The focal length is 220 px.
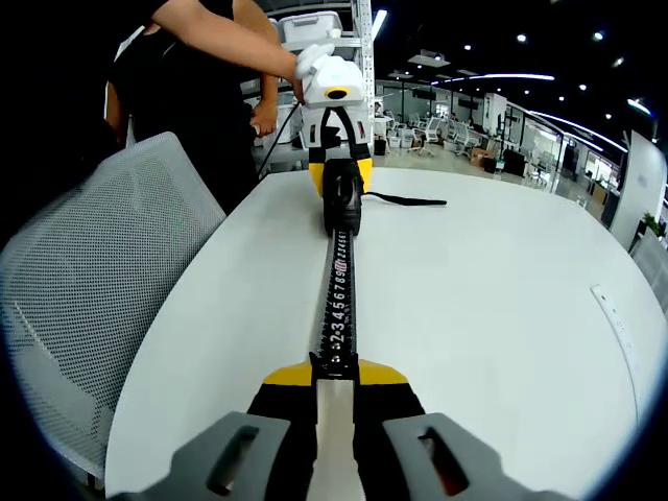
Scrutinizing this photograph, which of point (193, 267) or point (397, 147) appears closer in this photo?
point (193, 267)

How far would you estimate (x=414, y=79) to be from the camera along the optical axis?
4.175 metres

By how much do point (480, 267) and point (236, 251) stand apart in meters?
0.302

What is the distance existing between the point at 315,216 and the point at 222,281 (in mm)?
164

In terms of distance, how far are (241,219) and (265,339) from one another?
23.1 centimetres

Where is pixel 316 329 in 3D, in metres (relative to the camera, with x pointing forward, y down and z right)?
(0.172, 0.058, -0.017)

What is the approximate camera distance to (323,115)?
262mm

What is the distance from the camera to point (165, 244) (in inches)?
9.28

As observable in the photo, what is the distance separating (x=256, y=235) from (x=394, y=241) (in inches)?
7.21

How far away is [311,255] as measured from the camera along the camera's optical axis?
25.0 cm

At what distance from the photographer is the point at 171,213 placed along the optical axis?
0.817 ft

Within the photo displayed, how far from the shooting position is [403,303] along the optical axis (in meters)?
0.190

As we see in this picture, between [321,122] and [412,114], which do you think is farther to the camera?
[412,114]

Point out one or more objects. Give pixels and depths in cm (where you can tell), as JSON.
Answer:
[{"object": "dark numbered blade", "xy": [339, 302], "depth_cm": 15.9}, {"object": "grey mesh chair", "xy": [93, 293]}, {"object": "black tape measure case", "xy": [341, 194], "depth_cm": 24.5}]

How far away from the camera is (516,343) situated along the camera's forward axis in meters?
0.139

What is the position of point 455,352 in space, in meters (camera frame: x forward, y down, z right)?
(0.146, 0.075, 0.093)

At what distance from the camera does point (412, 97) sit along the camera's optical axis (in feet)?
14.624

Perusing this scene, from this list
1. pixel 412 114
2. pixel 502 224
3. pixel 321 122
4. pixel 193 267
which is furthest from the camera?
pixel 412 114
